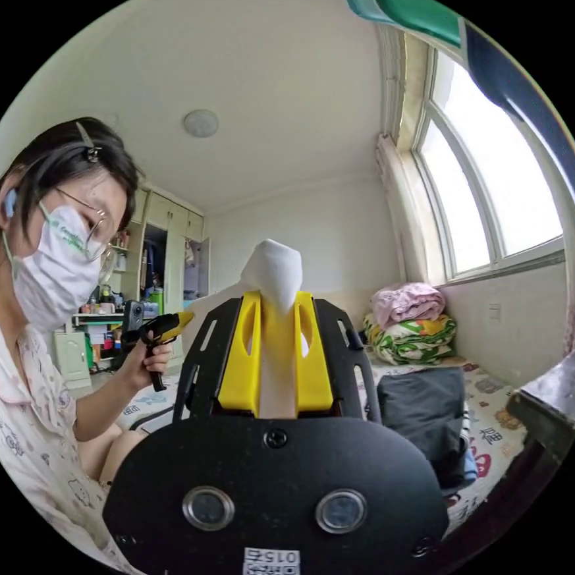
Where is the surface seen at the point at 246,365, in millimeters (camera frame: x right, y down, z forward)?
(-17, 32, 71)

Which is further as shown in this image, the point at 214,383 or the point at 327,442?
the point at 214,383

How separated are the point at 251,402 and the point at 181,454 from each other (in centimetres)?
3.0

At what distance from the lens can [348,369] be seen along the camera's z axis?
0.228 feet

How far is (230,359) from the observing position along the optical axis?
7.2 centimetres

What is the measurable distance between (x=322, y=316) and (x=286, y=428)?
0.060 m

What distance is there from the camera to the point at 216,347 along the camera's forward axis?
0.077 meters

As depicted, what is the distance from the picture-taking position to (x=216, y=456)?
0.035 meters

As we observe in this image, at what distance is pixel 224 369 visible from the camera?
0.069 m

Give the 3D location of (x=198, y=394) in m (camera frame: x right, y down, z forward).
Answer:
(-0.033, 0.040, 0.058)

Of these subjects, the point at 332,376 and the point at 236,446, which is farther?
the point at 332,376

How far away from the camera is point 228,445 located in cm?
3.9

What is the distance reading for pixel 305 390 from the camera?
6.2 cm

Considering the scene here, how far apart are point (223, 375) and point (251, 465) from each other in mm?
38

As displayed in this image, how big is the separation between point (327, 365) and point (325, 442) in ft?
0.108

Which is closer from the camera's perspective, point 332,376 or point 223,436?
point 223,436

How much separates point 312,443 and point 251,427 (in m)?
0.019

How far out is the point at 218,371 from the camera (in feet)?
0.219

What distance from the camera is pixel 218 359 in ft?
0.233

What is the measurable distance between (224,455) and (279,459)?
0.015 meters

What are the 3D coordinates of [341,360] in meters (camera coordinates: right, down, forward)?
(0.023, 0.030, 0.073)
